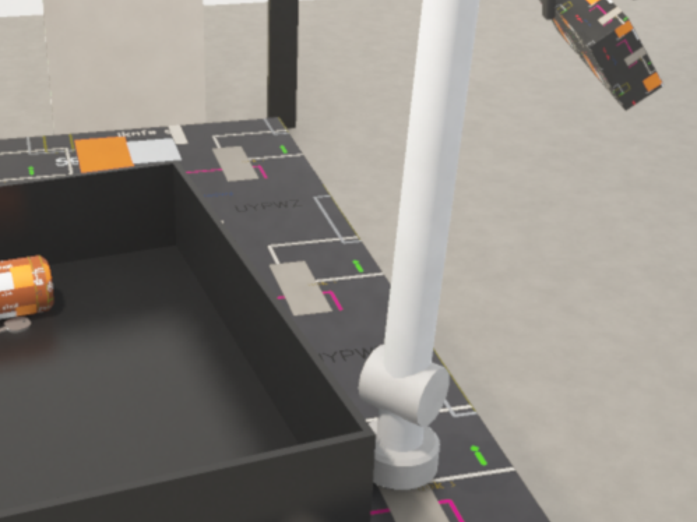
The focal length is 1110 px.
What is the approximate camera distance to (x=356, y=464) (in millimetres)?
919

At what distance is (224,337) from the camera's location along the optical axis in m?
1.247

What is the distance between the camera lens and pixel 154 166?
1.374 metres

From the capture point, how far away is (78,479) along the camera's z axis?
3.342 ft

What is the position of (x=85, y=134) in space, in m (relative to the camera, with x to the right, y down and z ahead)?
(-0.425, -0.205, 1.768)

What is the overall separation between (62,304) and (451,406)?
18.75 inches

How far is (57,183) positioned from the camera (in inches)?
52.41

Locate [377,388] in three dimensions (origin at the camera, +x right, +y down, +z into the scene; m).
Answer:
(0.026, 0.115, 1.003)

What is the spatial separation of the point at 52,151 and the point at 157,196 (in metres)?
0.389

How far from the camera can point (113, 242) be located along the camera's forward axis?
4.588 ft

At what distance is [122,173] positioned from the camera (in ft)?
4.463

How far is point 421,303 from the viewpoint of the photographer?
3.155ft

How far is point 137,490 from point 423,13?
43.2cm

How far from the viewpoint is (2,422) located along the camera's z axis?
42.85 inches

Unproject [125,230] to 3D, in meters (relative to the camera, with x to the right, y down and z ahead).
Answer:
(-0.285, -0.038, 1.398)
